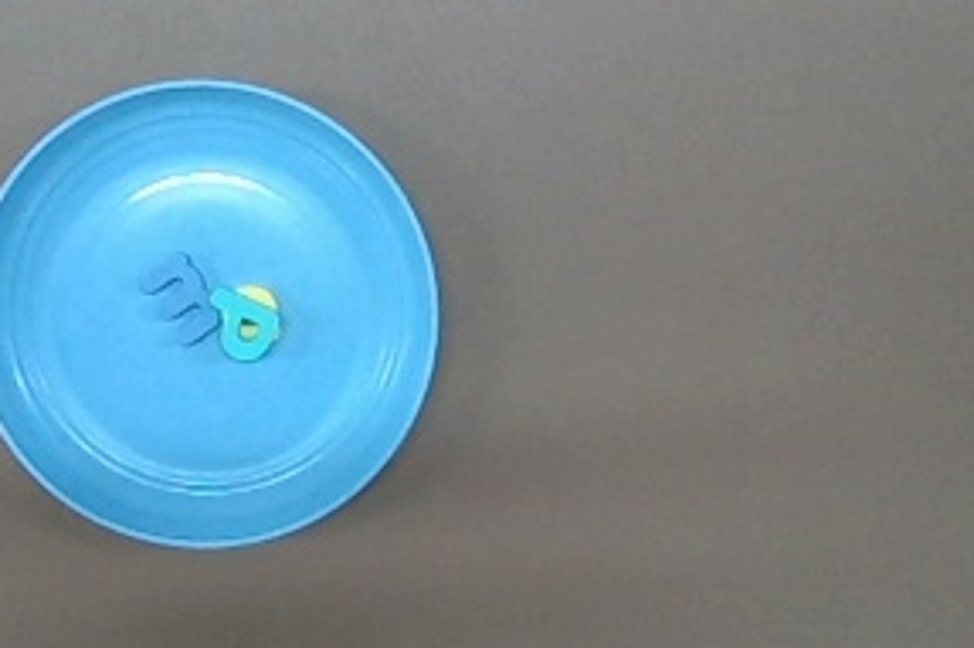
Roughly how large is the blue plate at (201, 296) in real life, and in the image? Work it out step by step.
Actual span ~ 19.8 cm
Opposite edges: (35, 147), (369, 481)
Span in the image = sqrt((369 - 35)**2 + (481 - 147)**2) = 472 px
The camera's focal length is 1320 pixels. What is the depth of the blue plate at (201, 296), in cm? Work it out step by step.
Distance = focal length * actual span / span in the image = 1320 * 19.8 / 472 = 55.4 cm
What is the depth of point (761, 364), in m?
0.583
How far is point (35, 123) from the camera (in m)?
0.564
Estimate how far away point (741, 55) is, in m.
0.570
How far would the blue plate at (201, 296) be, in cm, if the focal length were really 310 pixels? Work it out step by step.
Distance = focal length * actual span / span in the image = 310 * 19.8 / 472 = 13.0 cm
